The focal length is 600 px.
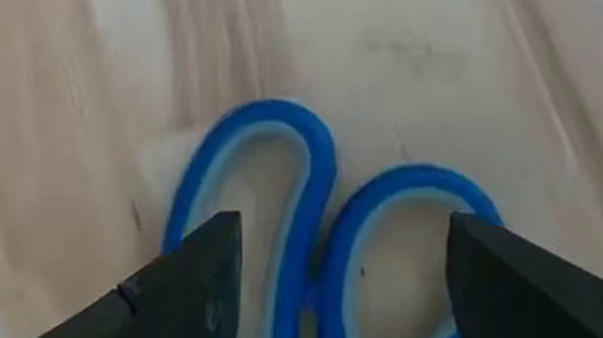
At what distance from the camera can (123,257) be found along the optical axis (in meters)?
0.14

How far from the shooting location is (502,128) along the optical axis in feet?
0.46

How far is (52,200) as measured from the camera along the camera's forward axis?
0.14 metres

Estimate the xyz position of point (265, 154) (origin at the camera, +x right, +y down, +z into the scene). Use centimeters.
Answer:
(-0.8, -0.4, 13.8)

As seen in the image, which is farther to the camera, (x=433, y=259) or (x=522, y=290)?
(x=433, y=259)

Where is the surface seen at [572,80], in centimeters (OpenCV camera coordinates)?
(6.4, -2.1, 14.1)

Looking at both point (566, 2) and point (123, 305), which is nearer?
point (123, 305)

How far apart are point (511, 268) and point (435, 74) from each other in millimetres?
69

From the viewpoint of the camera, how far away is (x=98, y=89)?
145mm

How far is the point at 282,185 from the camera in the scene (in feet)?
0.46

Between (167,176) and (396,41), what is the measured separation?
0.06m

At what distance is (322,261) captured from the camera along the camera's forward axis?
0.14 metres

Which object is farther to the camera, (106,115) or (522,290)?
(106,115)

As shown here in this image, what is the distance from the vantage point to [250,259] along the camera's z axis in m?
0.14

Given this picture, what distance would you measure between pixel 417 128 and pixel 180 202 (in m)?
0.06

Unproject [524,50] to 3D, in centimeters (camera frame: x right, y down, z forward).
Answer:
(5.3, -2.8, 14.1)

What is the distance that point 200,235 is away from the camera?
9.2 centimetres

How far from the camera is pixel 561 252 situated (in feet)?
0.46

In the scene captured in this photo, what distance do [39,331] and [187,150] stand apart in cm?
5.6

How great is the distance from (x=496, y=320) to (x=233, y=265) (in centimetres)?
3.9

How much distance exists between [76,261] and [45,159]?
0.084ft
